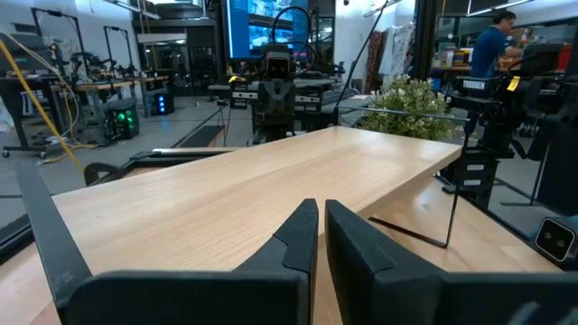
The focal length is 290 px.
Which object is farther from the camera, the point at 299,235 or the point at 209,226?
the point at 209,226

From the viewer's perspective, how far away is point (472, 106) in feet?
2.72

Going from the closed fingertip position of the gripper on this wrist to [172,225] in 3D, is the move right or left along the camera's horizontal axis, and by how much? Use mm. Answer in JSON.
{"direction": "left", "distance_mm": 86}

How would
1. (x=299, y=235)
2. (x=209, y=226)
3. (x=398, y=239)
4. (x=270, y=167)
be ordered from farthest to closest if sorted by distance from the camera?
1. (x=398, y=239)
2. (x=270, y=167)
3. (x=209, y=226)
4. (x=299, y=235)

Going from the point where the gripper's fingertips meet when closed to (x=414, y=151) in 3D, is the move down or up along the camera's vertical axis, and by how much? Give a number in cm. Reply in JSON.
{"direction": "up", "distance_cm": 3.5}

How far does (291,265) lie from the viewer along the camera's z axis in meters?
0.06

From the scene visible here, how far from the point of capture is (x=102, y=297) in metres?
0.04

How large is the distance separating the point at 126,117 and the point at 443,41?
220.31 inches

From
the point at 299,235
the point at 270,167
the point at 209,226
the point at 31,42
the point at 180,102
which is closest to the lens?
the point at 299,235

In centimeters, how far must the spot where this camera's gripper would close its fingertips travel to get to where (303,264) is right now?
4.8

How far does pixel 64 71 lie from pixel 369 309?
538.1cm

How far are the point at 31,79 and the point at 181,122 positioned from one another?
224.8 cm

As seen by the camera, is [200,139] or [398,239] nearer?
[398,239]

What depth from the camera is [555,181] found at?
2261mm

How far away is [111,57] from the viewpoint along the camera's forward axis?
5.00 m

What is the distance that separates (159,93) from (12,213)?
4.04 m

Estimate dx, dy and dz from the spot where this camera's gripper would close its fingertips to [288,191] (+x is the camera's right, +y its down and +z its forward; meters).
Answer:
(-0.012, 0.002, 0.126)

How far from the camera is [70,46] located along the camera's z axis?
15.074 ft

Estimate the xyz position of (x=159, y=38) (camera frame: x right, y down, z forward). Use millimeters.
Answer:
(-2418, -2326, 5321)

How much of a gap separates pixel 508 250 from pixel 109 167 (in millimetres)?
776

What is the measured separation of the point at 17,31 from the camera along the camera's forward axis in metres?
4.08

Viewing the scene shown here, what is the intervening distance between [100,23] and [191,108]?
88.14 inches

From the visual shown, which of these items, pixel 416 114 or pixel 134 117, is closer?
pixel 416 114

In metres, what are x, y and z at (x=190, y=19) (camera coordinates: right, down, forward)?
(-1.844, -2.659, 5.294)

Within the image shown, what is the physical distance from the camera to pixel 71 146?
4150mm

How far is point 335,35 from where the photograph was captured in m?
4.77

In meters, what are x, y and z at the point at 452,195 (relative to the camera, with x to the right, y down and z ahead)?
(0.318, 0.060, 0.572)
